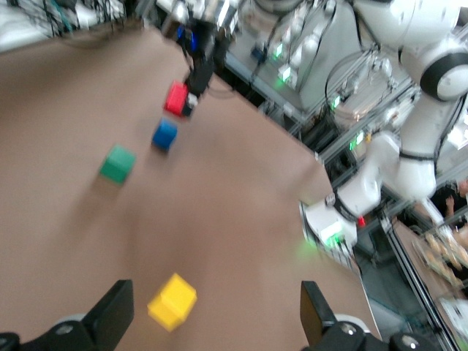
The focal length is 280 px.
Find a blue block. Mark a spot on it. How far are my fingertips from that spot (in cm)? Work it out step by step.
Where the fingertips would meet: at (218, 285), depth ≈ 16.4 cm
Blue block: at (164, 135), depth ≈ 74.1 cm
Ahead = object depth - fingertip depth = 74.1 - 16.4 = 57.7 cm
Right of the fingertips ≈ -17.6 cm
Down from the fingertips ≈ -17.5 cm
Distance = √(ahead² + right² + down²) = √(57.7² + (-17.6)² + (-17.5)²) = 62.8 cm
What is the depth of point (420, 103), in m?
0.732
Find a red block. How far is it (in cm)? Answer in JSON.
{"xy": [178, 93], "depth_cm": 58.2}
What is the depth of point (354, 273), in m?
0.978
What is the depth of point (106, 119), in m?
0.703
